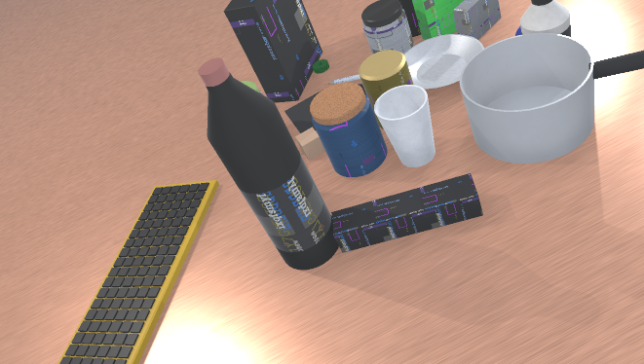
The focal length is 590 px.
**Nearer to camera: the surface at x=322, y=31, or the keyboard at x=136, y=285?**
The keyboard at x=136, y=285

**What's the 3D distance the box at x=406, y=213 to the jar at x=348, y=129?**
15.2 cm

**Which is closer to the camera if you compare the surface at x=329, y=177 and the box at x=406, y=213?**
The box at x=406, y=213

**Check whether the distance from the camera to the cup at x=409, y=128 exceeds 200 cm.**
No

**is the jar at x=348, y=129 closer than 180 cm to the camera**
Yes

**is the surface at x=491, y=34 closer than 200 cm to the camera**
Yes

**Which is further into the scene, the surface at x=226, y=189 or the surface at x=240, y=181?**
The surface at x=226, y=189

